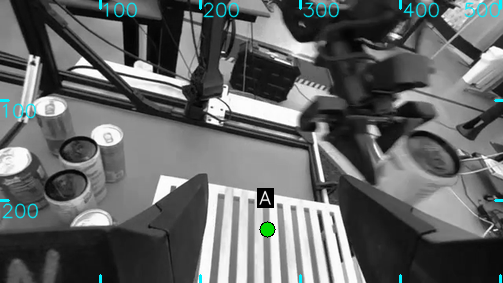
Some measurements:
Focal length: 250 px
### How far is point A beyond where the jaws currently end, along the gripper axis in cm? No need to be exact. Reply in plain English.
27 centimetres or so.

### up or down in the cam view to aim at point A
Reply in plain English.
Head down to aim at point A.

